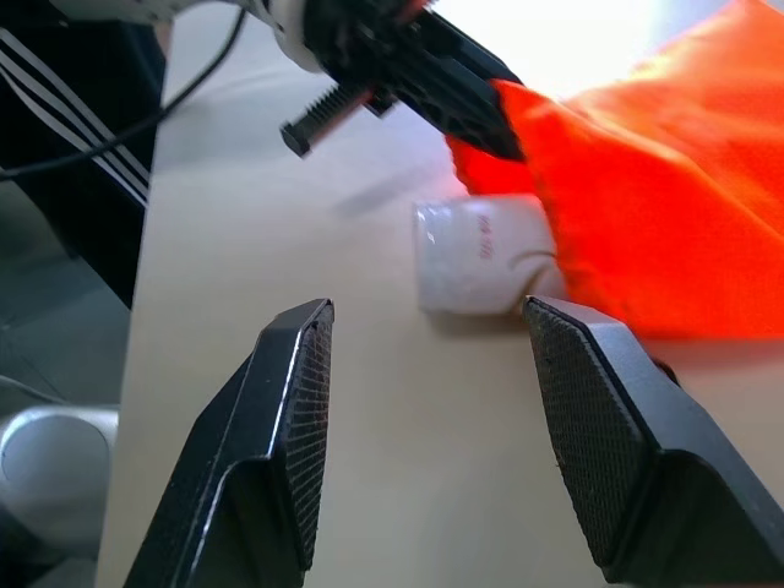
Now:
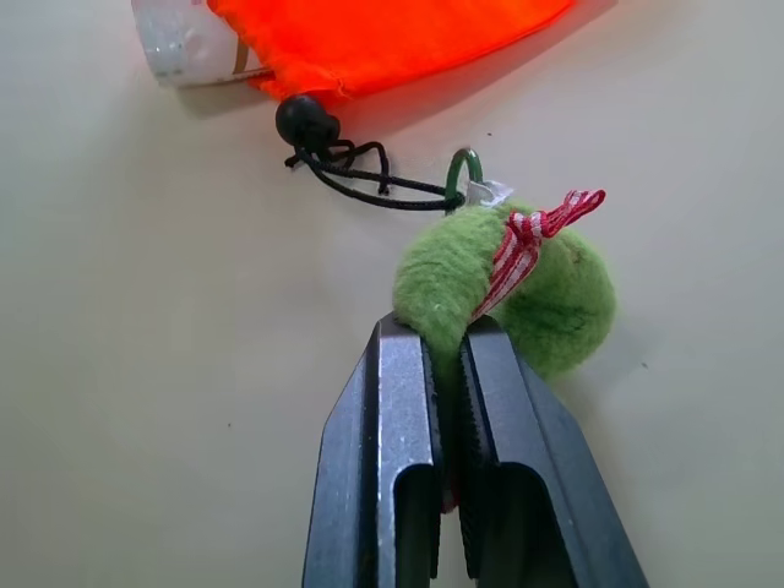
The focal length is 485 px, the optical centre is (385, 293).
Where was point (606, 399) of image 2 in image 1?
out of view
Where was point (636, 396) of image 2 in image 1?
out of view
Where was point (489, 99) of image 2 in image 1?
[758, 367]
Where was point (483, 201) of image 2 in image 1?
out of view
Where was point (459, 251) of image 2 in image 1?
out of view
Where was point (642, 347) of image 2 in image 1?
out of view
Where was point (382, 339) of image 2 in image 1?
on the gripper
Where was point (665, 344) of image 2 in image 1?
out of view
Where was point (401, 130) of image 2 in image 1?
hidden
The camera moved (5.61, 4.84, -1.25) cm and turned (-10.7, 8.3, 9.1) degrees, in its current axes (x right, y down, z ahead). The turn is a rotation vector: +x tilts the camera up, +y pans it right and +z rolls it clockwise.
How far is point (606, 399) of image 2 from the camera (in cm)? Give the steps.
Same point in image 1: out of view, so can't triangulate
Estimated depth ~ 11.8 cm
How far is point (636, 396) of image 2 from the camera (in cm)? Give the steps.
Same point in image 1: out of view, so can't triangulate
Estimated depth ~ 11.8 cm
